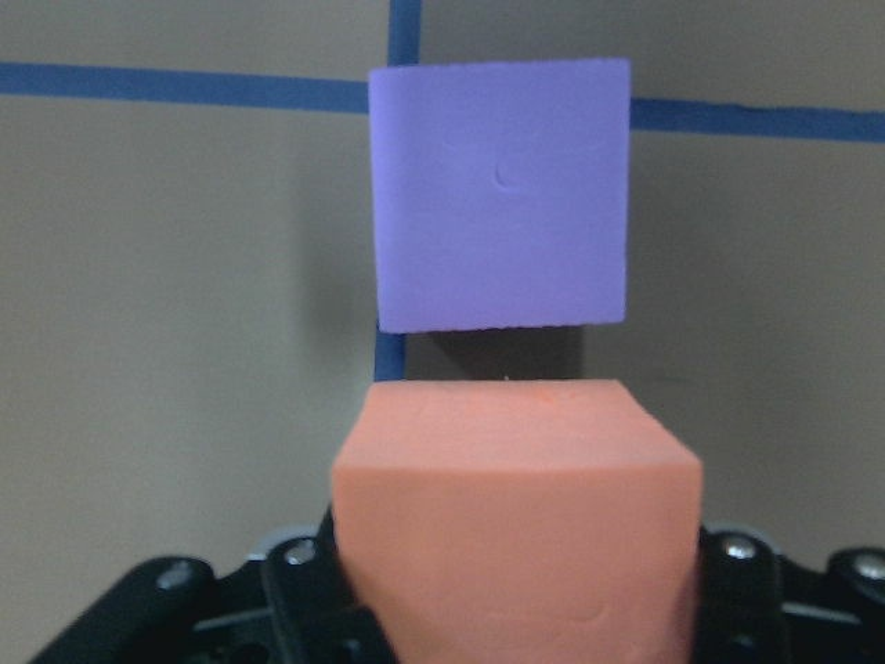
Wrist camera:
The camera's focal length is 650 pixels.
Q1. How broad is the purple block located at (x=499, y=158)?
A1. 0.057 m.

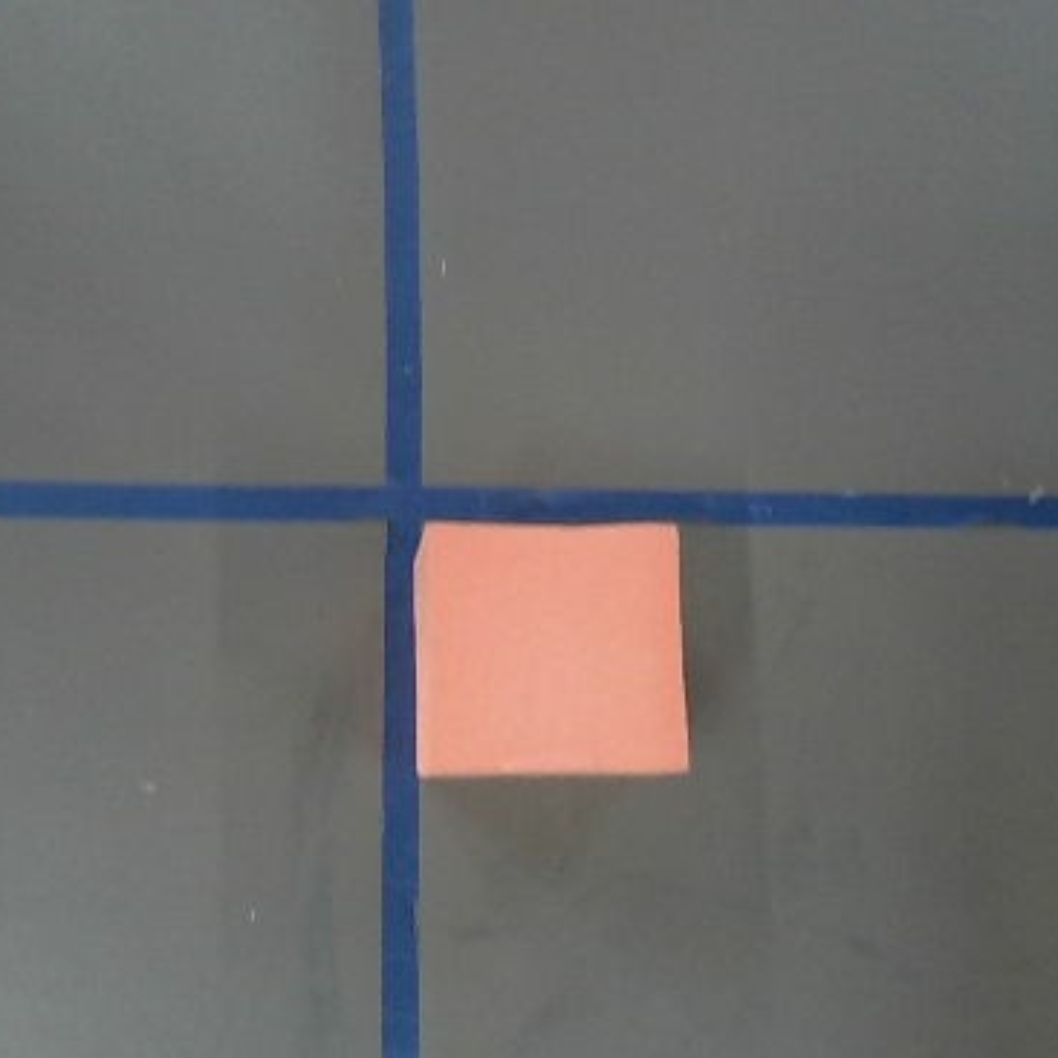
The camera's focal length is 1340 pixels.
Q2. How broad is the orange block?
A2. 0.064 m.

